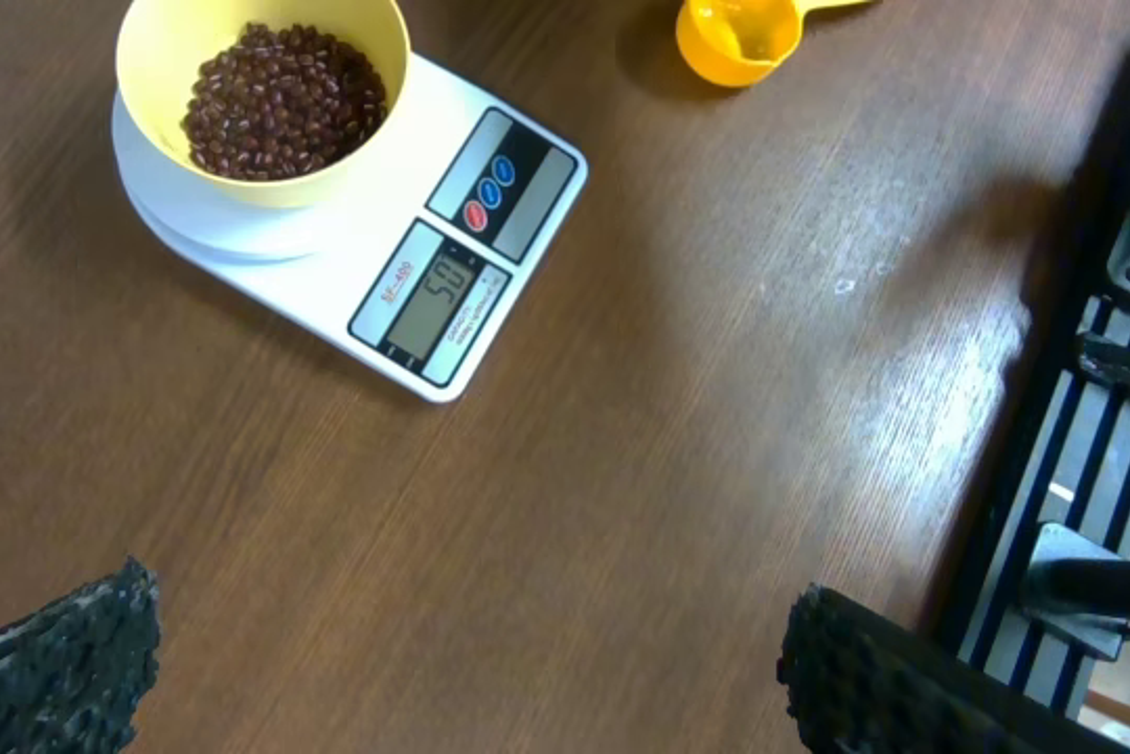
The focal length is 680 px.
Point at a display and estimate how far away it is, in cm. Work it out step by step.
Pixel: (427, 313)
Endpoints: (404, 349), (459, 262)
Size in pixels = √((459 - 404)² + (349 - 262)²) = 103 px
Actual size ≈ 5.1 cm
Depth = focal length · actual size / size in pixels = 680 · 5.1 / 103 = 33.7 cm
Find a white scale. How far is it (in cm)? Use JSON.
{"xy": [394, 269], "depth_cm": 32.9}
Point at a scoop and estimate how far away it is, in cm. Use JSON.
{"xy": [739, 34], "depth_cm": 37.8}
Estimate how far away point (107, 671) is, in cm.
8.3
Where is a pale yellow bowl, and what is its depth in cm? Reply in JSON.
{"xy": [176, 32], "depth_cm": 29.9}
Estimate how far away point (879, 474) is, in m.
0.345
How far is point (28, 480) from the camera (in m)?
0.319
